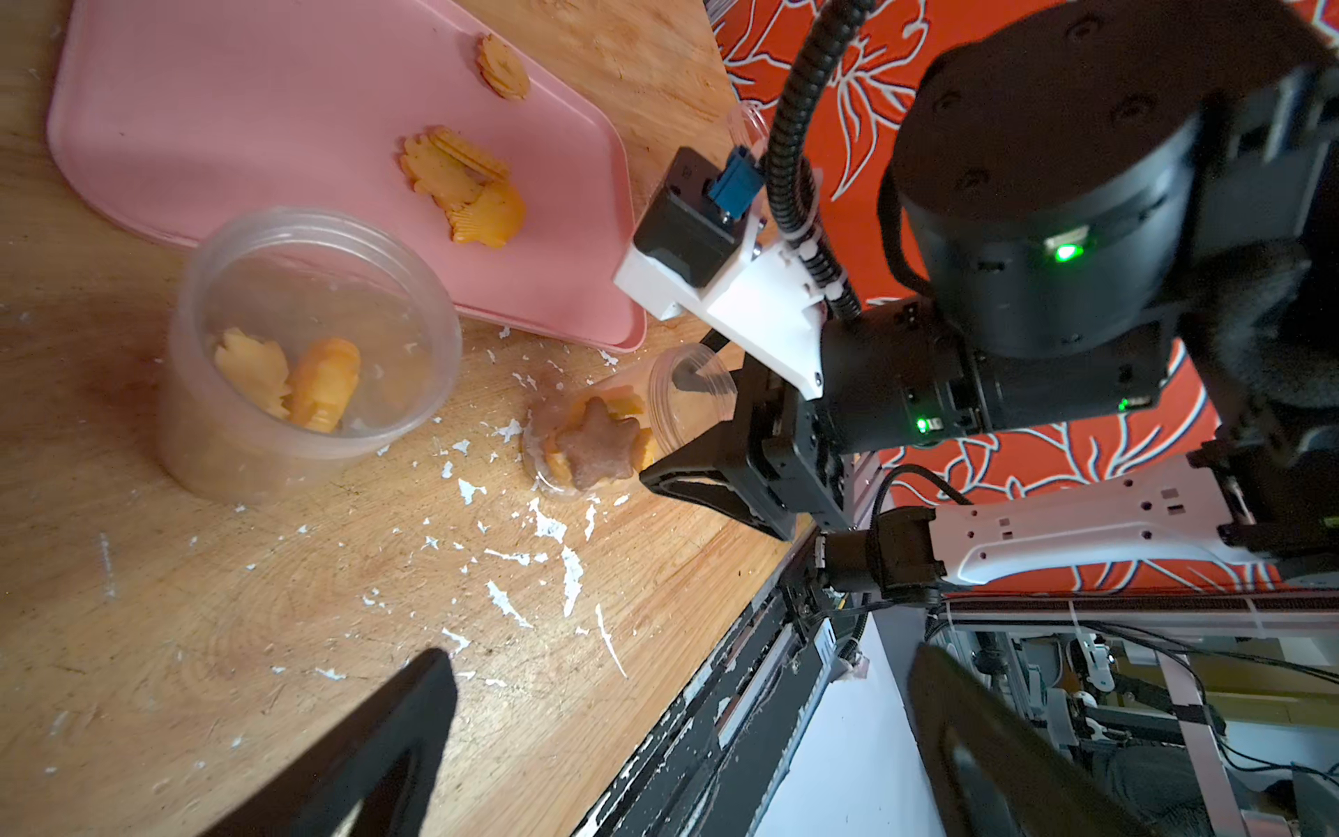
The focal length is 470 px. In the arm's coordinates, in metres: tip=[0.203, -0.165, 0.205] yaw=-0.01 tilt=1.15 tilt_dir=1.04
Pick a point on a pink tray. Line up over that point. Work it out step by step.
Pink tray: at (225, 109)
Where the gripper would land: (366, 657)
Gap right in the picture ≈ -0.119 m
Gap up in the picture ≈ 0.219 m
Picture right, in the arm's axes = (cos(yaw), sin(yaw)) = (cos(-0.01), sin(-0.01)) = (1.000, -0.010)
Picture up, in the arm's axes = (-sin(yaw), cos(yaw)) = (0.010, 1.000)
Move = gap right × picture right + gap up × picture up = -0.119 × (1.000, -0.010) + 0.219 × (0.010, 1.000) = (-0.117, 0.220) m
Target = tip + move = (0.203, -0.165) + (-0.117, 0.220) = (0.086, 0.055) m
Distance to move = √((-0.117)² + 0.220²) = 0.249 m
Lined up before the move (within 0.02 m)? 0.249 ≥ 0.02, so no
